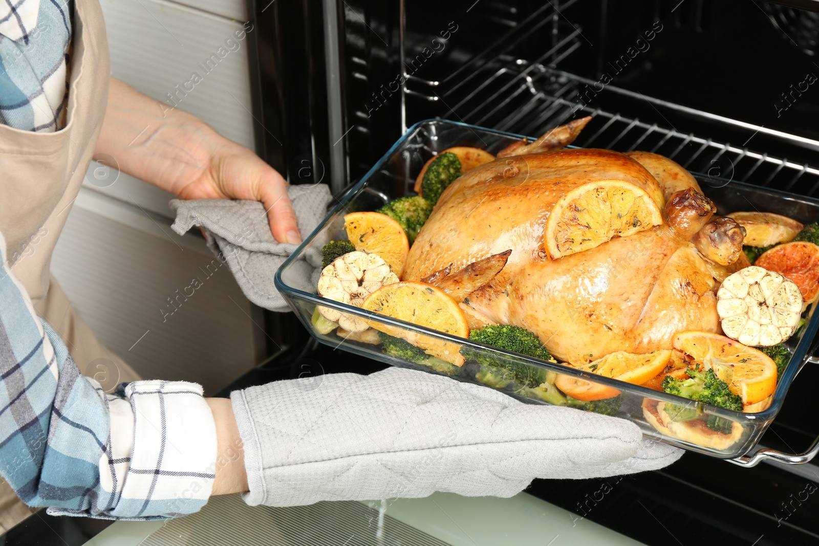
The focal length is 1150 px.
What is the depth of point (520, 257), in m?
0.765
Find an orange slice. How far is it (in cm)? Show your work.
Pixel: (598, 216)
Endpoints: (543, 235), (652, 199)
Apparent size = √((652 − 543)² + (235 − 199)²) = 115 px
Actual size ≈ 7.4 cm
Distance from the camera = focal length × actual size ÷ apparent size = 1150 × 7.4 ÷ 115 = 74.0 cm
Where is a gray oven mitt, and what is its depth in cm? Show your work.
Pixel: (421, 439)
Endpoints: (241, 433), (680, 450)
Apparent size = √((680 − 241)² + (450 − 433)²) = 439 px
Actual size ≈ 27.0 cm
Distance from the camera = focal length × actual size ÷ apparent size = 1150 × 27.0 ÷ 439 = 70.7 cm
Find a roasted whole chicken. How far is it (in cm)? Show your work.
Pixel: (573, 267)
Endpoints: (421, 230), (745, 264)
Apparent size = √((745 − 421)² + (264 − 230)²) = 326 px
Actual size ≈ 21.4 cm
Distance from the camera = focal length × actual size ÷ apparent size = 1150 × 21.4 ÷ 326 = 75.5 cm
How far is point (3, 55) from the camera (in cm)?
70.3
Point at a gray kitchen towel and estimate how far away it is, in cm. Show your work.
Pixel: (256, 240)
Endpoints: (176, 217), (320, 258)
Apparent size = √((320 − 176)² + (258 − 217)²) = 150 px
Actual size ≈ 10.9 cm
Distance from the camera = focal length × actual size ÷ apparent size = 1150 × 10.9 ÷ 150 = 83.6 cm
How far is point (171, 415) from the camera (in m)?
0.696
